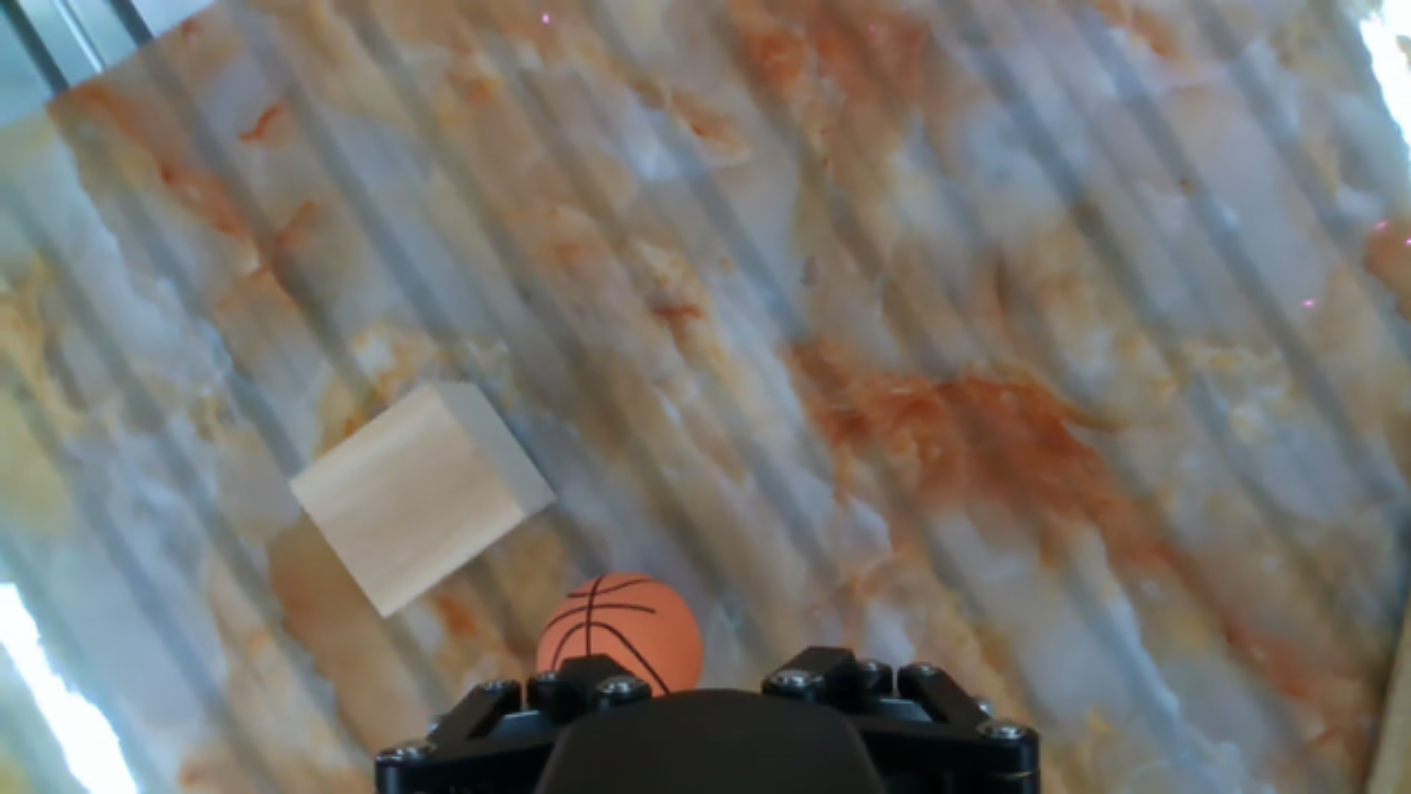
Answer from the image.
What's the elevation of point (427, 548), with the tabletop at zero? 0.061 m
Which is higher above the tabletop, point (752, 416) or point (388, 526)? point (388, 526)
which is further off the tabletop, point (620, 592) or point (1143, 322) point (620, 592)
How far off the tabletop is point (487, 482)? 0.063 m
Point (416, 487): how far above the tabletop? 0.062 m
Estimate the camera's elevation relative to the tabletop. 0.402 m
